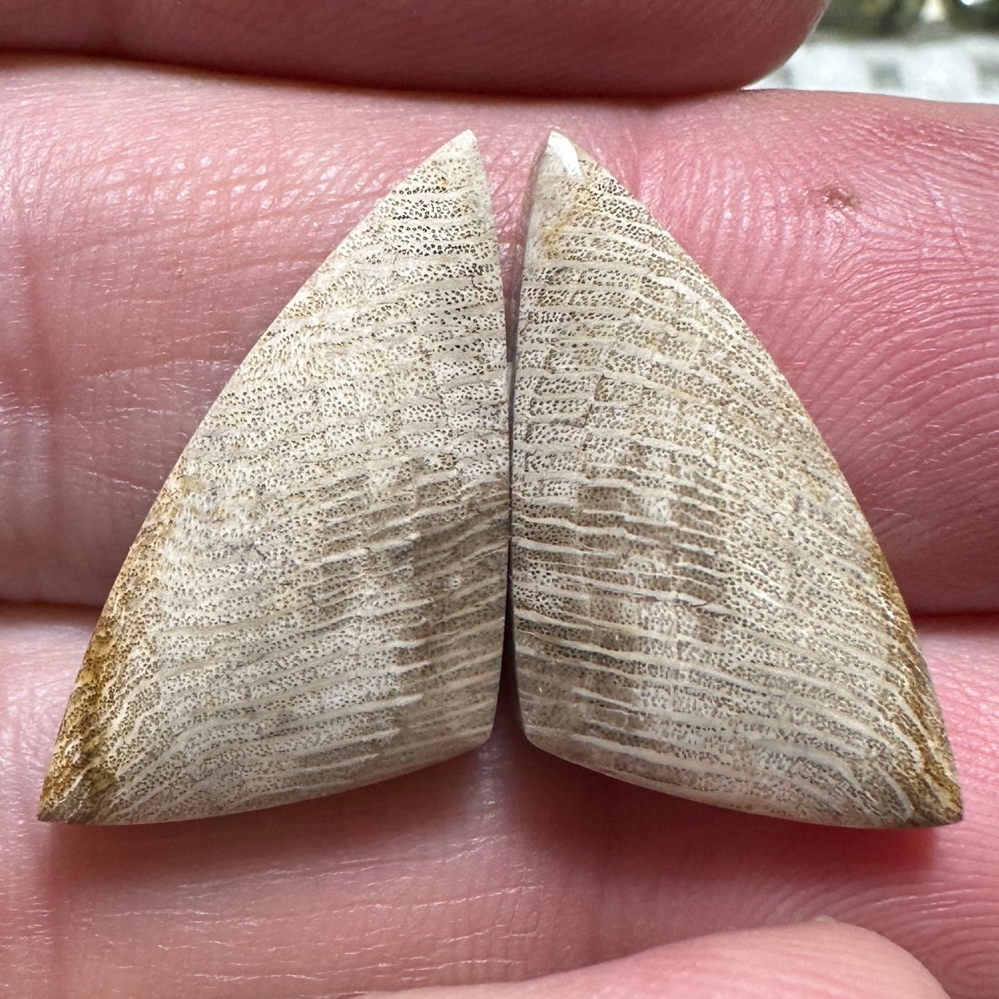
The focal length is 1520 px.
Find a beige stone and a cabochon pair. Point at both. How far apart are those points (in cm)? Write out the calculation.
Beige stone: at (696, 545), depth: about 5.2 cm
Cabochon pair: at (431, 525), depth: about 5.2 cm
Offset in the image plane: about 0.9 cm
Depth offset = 5.2 - 5.2 = 0.0 cm
Distance = sqrt(offset in the image plane^2 + depth offset^2) = sqrt(0.9^2 + 0.0^2) = 0.9 cm
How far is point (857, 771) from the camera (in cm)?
5.2
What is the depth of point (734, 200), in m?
0.059
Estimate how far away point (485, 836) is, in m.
0.057
